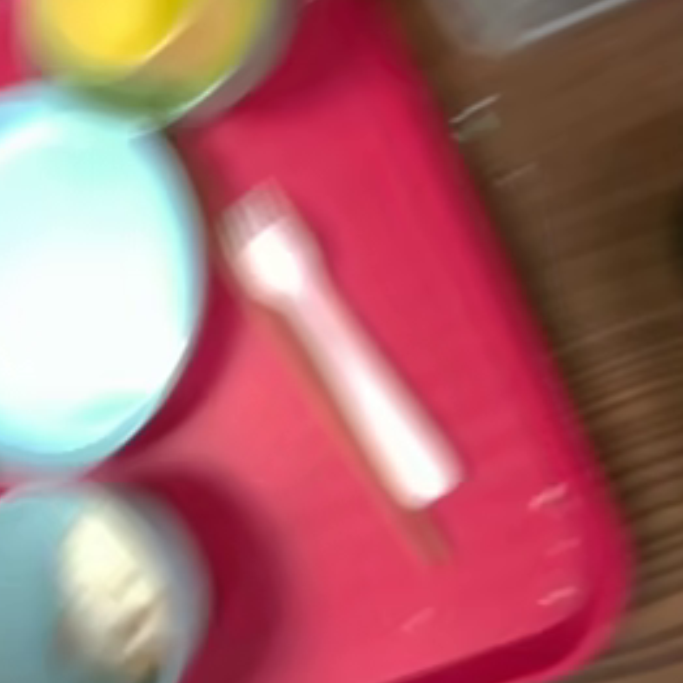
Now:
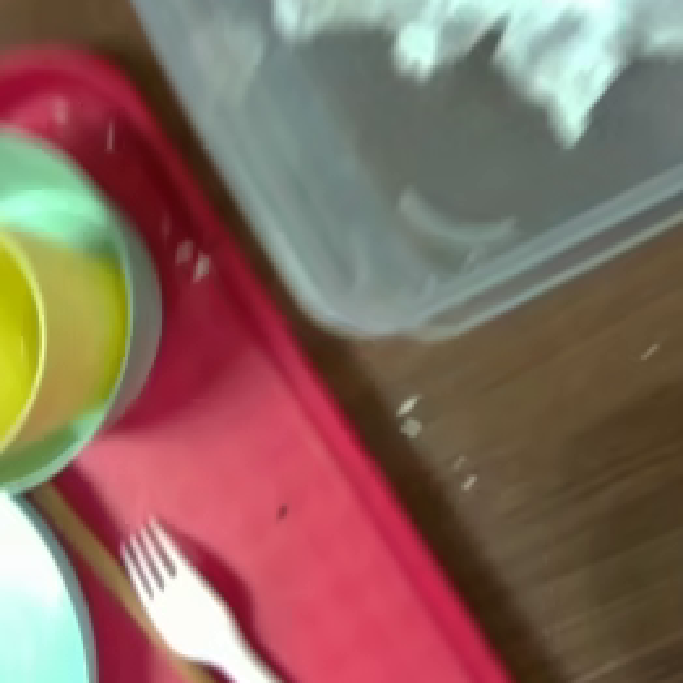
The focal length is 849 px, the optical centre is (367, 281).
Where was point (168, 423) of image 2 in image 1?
[286, 108]
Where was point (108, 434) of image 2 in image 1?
[236, 109]
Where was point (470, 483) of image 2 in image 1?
[514, 176]
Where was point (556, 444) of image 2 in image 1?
[598, 144]
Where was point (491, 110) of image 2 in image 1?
out of view
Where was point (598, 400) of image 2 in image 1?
[638, 110]
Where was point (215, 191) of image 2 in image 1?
out of view
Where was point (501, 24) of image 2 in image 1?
out of view
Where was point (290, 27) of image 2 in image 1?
out of view
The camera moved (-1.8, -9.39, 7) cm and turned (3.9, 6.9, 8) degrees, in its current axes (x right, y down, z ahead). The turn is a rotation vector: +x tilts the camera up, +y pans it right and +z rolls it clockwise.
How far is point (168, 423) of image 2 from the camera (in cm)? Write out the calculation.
Match in image 1: (286, 108)
Lens distortion: small
Corrected for the turn = (286, 108) rotated by (-3.9, -6.9, -8) degrees = (163, 185)
Parallax in y = 185 - 423 = -238 px
Pixels from centre = 185 - 281 = -96 px
Depth = (focal length * move down - pixels from centre * move ahead) / parallax = (849 * (-9.39) - (-96) * 7) / (-238) = (-7972.11 - (-672)) / (-238) = -7300.11 / (-238) = 30.7 cm
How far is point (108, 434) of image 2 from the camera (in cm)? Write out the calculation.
Match in image 1: (236, 109)
Lens distortion: small
Corrected for the turn = (236, 109) rotated by (-3.9, -6.9, -8) degrees = (112, 192)
Parallax in y = 192 - 434 = -242 px
Pixels from centre = 192 - 281 = -89 px
Depth = (focal length * move down - pixels from centre * move ahead) / parallax = (849 * (-9.39) - (-89) * 7) / (-242) = (-7972.11 - (-623)) / (-242) = -7349.11 / (-242) = 30.4 cm
